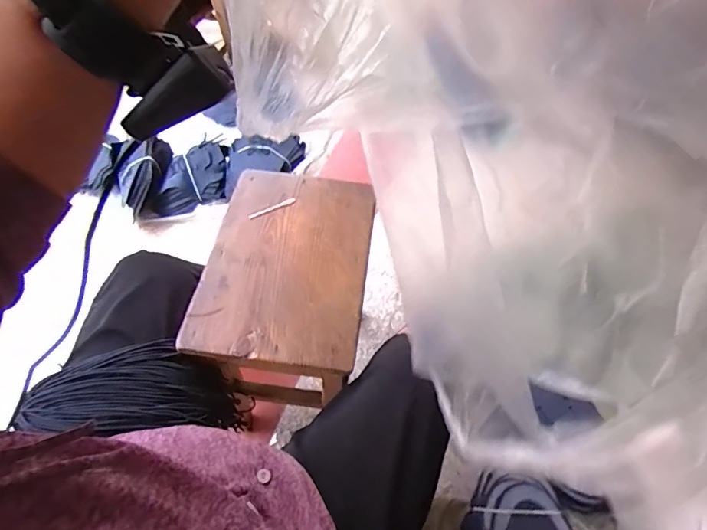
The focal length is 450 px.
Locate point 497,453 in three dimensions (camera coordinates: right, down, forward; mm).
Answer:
(109, 143, 339)

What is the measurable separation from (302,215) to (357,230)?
0.088 meters

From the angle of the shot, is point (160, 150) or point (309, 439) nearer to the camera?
point (309, 439)

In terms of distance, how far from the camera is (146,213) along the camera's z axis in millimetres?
1271

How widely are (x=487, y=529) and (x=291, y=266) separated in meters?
0.569

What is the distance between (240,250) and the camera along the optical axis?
64.7cm

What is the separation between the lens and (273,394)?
2.291 feet

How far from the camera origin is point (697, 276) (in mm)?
353

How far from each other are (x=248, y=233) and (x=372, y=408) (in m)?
0.314

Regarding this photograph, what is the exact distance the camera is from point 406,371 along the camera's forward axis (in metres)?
0.515

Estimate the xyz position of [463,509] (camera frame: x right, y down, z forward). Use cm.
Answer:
(19.9, 44.5, 81.2)

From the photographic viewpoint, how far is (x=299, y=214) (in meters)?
0.693

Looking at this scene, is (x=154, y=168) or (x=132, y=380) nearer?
(x=132, y=380)

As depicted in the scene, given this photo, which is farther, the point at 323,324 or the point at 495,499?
the point at 495,499

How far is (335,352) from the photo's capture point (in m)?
0.566

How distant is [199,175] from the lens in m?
1.327

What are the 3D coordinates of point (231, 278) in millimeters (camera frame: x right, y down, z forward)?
(-171, 19, 627)

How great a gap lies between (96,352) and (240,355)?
171mm

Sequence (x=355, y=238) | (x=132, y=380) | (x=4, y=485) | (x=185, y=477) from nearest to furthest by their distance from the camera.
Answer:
(x=4, y=485)
(x=185, y=477)
(x=132, y=380)
(x=355, y=238)

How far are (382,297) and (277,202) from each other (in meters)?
0.458

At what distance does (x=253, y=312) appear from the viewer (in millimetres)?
590

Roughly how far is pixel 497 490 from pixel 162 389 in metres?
0.612

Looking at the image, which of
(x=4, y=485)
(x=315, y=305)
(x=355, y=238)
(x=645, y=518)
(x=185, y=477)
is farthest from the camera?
(x=355, y=238)
